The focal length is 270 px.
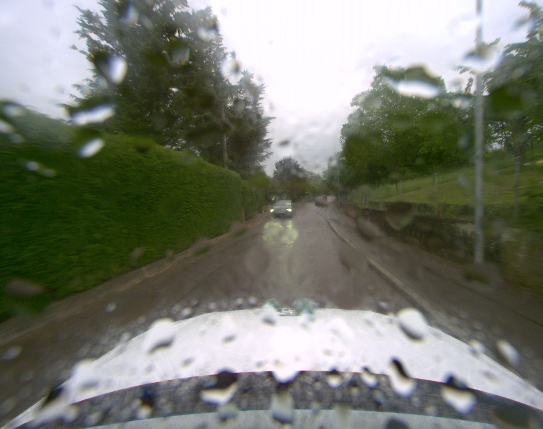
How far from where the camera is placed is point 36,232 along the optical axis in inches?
140

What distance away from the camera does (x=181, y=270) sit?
22.1 feet

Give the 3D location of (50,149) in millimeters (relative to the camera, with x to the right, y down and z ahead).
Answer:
(-2783, -819, 3597)

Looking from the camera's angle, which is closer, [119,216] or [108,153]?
[108,153]

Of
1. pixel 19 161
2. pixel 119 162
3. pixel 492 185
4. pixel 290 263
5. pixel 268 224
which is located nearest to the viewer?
pixel 19 161

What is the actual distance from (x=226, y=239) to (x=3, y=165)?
8103mm

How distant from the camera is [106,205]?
4.70 meters

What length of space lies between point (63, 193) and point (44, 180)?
0.31m

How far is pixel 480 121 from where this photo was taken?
14.9 ft

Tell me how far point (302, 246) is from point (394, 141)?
19.2 meters

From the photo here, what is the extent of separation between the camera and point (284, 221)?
63.7ft

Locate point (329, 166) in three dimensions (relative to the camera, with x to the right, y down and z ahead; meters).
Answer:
(8.37, -6.81, 38.29)

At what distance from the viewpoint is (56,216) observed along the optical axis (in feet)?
12.5

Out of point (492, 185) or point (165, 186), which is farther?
point (492, 185)

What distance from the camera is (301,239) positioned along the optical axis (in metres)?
11.2

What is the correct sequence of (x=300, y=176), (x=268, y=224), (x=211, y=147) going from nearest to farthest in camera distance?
(x=268, y=224) → (x=211, y=147) → (x=300, y=176)

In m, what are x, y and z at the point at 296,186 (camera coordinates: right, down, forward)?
(3.66, -3.96, 38.36)

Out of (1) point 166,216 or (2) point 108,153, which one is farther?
(1) point 166,216

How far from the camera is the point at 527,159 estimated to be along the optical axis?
3.97 m

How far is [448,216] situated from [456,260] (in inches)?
44.7

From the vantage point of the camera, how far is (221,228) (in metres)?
11.0

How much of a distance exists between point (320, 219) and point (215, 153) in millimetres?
9203

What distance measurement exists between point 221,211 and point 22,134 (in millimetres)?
7618
